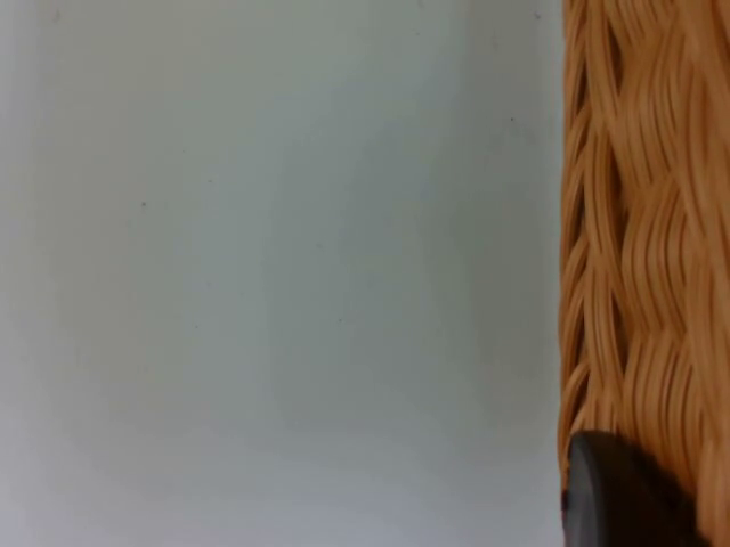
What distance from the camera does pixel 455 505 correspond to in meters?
0.303

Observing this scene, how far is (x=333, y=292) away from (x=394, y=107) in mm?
89

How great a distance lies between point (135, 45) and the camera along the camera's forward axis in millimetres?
272

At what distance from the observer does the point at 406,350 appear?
0.994ft

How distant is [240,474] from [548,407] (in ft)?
0.480

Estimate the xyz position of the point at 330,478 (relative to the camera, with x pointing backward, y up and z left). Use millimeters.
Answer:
(-283, -78, 16)

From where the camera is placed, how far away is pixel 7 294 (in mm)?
245

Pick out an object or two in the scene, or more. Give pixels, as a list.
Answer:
- woven wall [639,228]

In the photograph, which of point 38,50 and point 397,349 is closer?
point 38,50

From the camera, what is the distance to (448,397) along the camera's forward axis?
30.8 centimetres

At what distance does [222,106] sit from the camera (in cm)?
28.3

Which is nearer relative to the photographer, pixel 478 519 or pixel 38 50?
pixel 38 50

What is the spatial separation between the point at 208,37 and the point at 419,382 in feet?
0.550

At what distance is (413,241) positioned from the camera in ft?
1.018

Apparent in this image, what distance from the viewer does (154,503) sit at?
256mm

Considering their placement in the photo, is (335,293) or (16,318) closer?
(16,318)

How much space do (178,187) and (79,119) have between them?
4.2 centimetres

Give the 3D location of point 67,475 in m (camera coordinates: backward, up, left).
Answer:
(-0.246, -0.066, 0.105)
